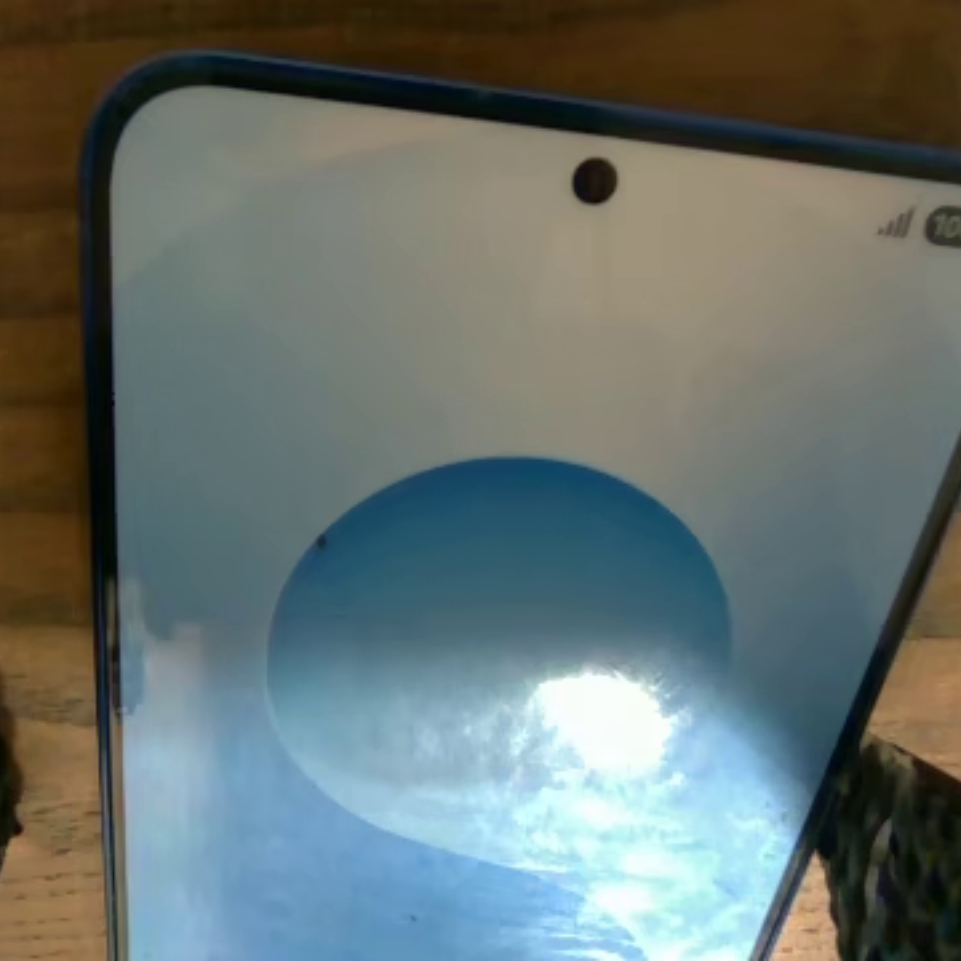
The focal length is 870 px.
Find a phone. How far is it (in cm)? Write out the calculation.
Pixel: (553, 359)
Endpoints: (94, 507), (951, 507)
Span in pixels = 951 - 94 = 857 px
True span ≈ 7.8 cm
Depth = focal length × true span / span in pixels = 870 × 7.8 / 857 = 7.9 cm
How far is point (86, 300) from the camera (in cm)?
7.2
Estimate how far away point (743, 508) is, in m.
0.078
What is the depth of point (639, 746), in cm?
8.7
